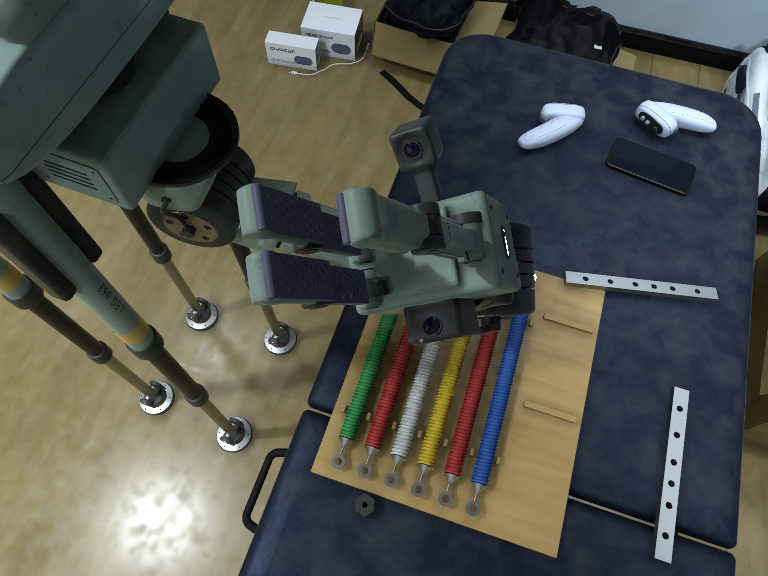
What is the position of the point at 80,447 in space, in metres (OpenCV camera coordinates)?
(-0.832, 0.437, 1.594)

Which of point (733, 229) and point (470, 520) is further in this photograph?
point (733, 229)

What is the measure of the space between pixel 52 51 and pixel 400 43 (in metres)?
1.817

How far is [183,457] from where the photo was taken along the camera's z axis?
5.212ft

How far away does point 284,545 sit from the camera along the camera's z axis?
33.24 inches

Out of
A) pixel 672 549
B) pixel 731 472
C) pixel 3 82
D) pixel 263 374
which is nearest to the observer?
pixel 3 82

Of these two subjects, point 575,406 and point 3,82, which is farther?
point 575,406

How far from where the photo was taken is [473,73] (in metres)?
1.250

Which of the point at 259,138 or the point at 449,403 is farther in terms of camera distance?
the point at 259,138

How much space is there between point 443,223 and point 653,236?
963mm

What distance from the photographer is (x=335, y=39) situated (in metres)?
2.160

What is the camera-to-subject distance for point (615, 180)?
1.137 m

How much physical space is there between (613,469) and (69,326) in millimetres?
1016

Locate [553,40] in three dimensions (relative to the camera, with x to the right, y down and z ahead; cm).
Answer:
(56.2, -82.1, 192.9)

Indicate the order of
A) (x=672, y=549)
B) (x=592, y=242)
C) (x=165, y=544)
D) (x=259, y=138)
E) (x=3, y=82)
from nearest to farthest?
(x=3, y=82) → (x=672, y=549) → (x=592, y=242) → (x=165, y=544) → (x=259, y=138)

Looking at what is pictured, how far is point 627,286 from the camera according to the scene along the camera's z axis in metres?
1.018

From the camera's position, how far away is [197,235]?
2.380ft

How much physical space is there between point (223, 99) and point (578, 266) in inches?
62.13

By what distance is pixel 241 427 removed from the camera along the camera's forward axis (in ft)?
5.219

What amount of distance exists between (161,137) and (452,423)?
592 millimetres

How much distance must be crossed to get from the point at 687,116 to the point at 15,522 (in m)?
1.865

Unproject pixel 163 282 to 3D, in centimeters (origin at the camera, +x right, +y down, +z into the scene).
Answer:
(-68.8, -1.7, 181.3)

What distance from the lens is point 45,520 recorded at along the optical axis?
1513 millimetres
